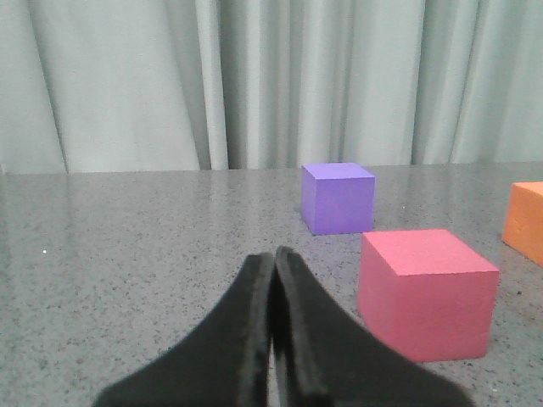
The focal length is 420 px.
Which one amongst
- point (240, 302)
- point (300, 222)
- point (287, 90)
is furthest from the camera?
point (287, 90)

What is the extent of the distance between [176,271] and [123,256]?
59mm

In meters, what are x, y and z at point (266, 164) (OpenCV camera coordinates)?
(-0.009, -0.035, 0.679)

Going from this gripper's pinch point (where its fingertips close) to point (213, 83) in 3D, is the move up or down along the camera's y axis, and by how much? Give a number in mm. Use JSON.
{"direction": "up", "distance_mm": 182}

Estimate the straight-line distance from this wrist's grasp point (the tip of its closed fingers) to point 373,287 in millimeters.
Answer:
168

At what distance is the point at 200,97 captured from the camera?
0.63m

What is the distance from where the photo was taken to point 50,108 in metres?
0.60

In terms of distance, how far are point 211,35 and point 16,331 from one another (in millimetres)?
446

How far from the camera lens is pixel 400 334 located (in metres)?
0.24

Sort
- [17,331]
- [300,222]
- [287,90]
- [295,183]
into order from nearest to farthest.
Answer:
[17,331]
[300,222]
[295,183]
[287,90]

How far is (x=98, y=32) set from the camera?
22.62 inches

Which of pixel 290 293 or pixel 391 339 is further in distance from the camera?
pixel 391 339

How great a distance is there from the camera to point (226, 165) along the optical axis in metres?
0.66

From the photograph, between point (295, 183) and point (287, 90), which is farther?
point (287, 90)

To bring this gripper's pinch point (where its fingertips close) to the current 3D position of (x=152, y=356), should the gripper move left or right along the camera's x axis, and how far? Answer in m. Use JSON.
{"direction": "left", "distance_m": 0.072}

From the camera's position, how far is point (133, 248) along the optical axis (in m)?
0.40

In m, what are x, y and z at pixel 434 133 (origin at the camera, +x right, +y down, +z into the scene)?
(0.269, -0.088, 0.696)

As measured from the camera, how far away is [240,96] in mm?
646

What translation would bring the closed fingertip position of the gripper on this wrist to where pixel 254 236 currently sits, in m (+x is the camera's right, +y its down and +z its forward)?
(-0.017, 0.017, 0.305)

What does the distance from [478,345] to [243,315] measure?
223mm

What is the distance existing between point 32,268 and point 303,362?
13.93 inches

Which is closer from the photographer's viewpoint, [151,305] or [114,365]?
[114,365]

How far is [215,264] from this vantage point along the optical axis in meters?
0.36

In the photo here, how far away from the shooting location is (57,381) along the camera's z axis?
23.4cm

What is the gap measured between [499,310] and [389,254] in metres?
0.12

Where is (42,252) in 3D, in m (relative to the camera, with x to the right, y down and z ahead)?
(-0.209, 0.060, 0.385)

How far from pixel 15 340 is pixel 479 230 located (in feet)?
1.39
